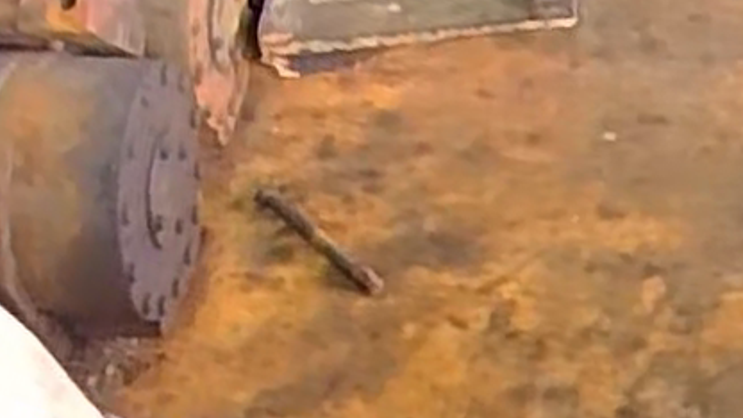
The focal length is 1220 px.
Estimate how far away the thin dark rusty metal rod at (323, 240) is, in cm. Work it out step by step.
Opposite edges: (259, 189), (380, 291)
Actual size ≈ 15.7 cm
Size in pixels = √((380 - 259)² + (291 - 189)²) = 158 px
Depth = focal length × actual size / size in pixels = 1220 × 15.7 / 158 = 121.2 cm
